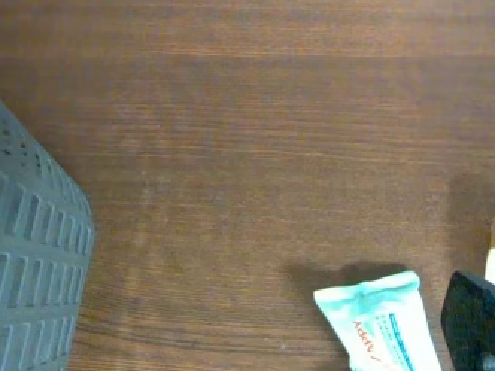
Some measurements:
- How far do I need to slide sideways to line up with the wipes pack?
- 124 millimetres right, approximately.
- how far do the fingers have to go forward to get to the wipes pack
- 192 millimetres or so.
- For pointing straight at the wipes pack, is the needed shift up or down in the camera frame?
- Down, in the camera frame.
